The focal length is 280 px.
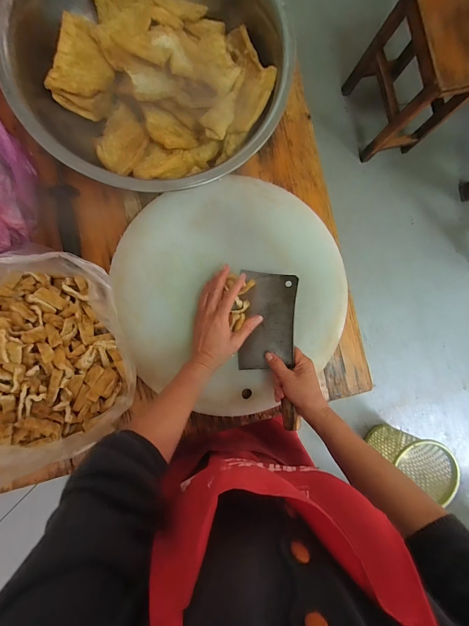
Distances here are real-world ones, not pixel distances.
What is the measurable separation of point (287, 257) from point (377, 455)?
0.335 meters

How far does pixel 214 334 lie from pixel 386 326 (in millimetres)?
1224

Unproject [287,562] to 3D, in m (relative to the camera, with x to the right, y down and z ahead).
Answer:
(0.036, 0.168, 0.188)

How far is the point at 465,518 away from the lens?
1.364 m

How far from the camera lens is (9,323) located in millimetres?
393

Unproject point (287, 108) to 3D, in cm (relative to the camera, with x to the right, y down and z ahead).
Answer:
(10.1, -38.5, 52.8)

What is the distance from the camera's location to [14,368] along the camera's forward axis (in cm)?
38.8

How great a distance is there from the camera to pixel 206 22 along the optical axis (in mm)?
450

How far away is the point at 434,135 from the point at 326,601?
181.3 cm

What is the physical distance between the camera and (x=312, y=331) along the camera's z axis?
1.704 feet

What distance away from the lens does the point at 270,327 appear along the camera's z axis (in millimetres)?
477

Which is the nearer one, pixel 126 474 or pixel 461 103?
pixel 126 474

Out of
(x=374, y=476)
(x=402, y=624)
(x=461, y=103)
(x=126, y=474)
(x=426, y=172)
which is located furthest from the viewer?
(x=426, y=172)

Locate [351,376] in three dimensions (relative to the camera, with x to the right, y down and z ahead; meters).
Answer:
(0.223, 0.121, 0.533)

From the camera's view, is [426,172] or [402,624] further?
[426,172]

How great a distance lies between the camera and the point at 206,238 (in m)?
0.496

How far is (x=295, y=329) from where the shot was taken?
1.718ft

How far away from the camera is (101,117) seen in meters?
0.472

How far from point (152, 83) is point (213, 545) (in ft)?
1.840

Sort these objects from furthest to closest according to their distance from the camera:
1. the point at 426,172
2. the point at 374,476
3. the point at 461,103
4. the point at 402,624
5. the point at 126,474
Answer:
1. the point at 426,172
2. the point at 461,103
3. the point at 374,476
4. the point at 126,474
5. the point at 402,624

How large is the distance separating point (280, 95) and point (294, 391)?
44.0 cm

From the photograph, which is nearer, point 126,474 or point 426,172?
point 126,474

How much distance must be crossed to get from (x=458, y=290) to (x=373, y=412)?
76.6 cm
